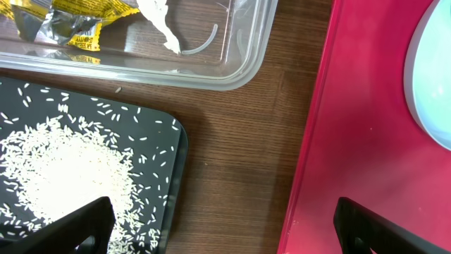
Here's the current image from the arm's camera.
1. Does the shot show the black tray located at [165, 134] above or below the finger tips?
above
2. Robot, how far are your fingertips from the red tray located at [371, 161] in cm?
around 21.4 centimetres
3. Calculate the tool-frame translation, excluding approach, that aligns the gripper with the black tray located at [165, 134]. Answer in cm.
left by 5.6 centimetres, down by 2.7 centimetres
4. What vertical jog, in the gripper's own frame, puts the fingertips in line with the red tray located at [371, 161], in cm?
down by 6.6 centimetres
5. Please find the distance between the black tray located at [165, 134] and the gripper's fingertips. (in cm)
around 13.4 centimetres
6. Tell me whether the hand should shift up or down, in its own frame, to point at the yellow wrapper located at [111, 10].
up
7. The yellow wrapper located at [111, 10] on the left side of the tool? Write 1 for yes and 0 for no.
1
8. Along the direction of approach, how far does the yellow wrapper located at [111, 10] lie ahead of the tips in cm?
around 12.5 centimetres
